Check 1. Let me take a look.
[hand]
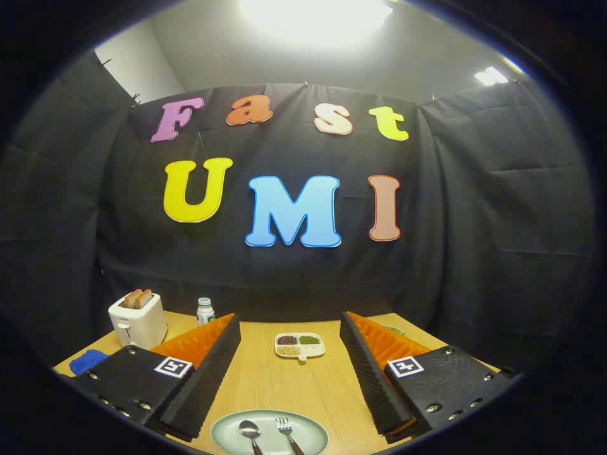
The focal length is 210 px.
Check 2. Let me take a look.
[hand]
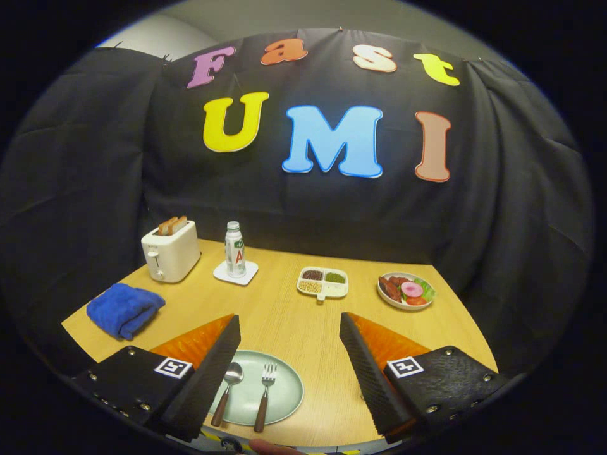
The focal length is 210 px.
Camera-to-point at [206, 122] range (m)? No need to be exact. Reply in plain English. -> Close to 0.72m.
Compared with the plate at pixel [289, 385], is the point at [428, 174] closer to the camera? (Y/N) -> N.
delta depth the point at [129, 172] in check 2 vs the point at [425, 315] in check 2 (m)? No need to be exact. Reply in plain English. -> The point at [129, 172] in check 2 is farther by 0.36m.
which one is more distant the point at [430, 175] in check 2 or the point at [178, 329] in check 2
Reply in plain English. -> The point at [430, 175] in check 2, I'd say.
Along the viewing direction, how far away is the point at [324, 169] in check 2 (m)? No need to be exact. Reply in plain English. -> It's 0.71m away.
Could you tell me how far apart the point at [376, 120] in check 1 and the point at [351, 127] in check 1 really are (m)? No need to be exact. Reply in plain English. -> Best guess: 0.16m.
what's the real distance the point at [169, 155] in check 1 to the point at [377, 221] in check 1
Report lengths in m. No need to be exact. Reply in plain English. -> Best guess: 0.97m.
